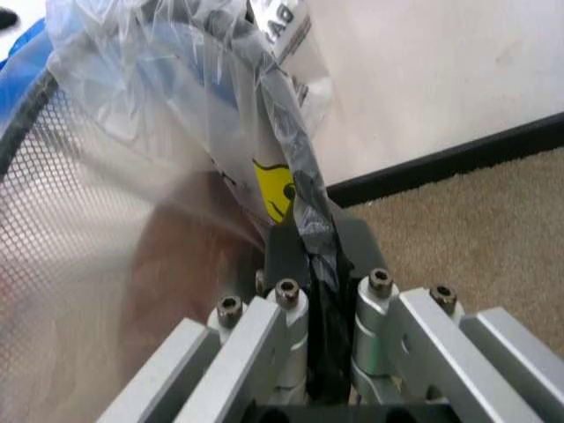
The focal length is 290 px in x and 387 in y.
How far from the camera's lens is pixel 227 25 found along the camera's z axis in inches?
4.15

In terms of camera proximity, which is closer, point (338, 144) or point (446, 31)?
point (446, 31)

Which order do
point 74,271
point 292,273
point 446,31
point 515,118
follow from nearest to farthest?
point 292,273 < point 74,271 < point 446,31 < point 515,118

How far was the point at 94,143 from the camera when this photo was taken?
0.166 meters

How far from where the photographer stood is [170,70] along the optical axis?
0.422 ft

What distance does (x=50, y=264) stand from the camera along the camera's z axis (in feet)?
0.572

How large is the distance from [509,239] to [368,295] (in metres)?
0.466

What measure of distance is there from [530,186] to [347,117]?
0.301 meters

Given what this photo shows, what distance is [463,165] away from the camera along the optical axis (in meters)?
0.486

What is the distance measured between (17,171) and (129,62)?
0.093 m

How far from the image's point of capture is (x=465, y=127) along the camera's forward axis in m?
0.450

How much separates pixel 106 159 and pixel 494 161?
1.846 feet

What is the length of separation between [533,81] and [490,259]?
19.8 centimetres

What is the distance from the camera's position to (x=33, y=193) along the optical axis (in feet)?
0.550

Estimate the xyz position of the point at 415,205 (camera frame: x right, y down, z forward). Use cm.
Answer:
(24.4, -1.4, 50.9)

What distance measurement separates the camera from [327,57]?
39.6 centimetres

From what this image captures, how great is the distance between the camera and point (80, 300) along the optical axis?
183 millimetres

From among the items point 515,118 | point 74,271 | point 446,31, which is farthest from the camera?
point 515,118

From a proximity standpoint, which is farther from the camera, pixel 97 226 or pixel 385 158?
pixel 385 158

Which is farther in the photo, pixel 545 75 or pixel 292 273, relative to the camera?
pixel 545 75

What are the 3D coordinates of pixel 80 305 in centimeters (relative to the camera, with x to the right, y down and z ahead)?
(-12.8, 4.3, 18.3)

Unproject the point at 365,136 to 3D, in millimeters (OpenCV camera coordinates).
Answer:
(142, -99, 470)

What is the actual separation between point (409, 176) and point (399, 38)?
19.7cm
